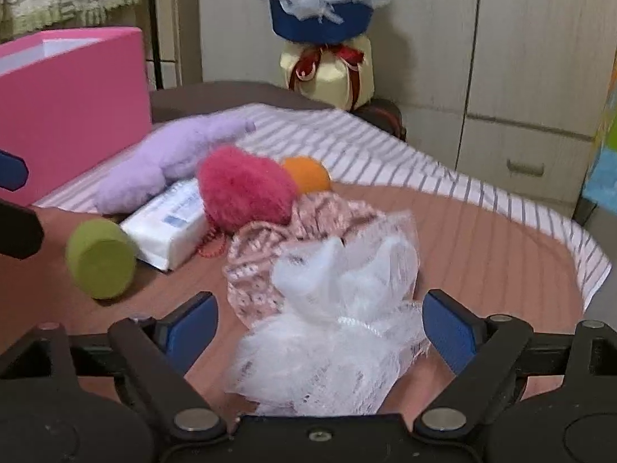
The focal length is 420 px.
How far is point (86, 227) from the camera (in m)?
0.197
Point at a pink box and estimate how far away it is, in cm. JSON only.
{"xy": [49, 110], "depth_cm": 27.4}
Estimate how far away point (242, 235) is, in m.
0.224
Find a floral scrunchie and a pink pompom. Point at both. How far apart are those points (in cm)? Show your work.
Floral scrunchie: at (313, 223), depth: about 22.0 cm
Pink pompom: at (246, 189), depth: about 22.0 cm
Difference in the image plane: about 4.0 cm
Depth difference = 22.0 - 22.0 = 0.0 cm
Straight-line distance = sqrt(difference in the image plane^2 + depth difference^2) = sqrt(4.0^2 + 0.0^2) = 4.0 cm
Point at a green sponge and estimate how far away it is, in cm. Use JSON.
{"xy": [99, 256], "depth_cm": 19.2}
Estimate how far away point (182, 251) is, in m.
0.229
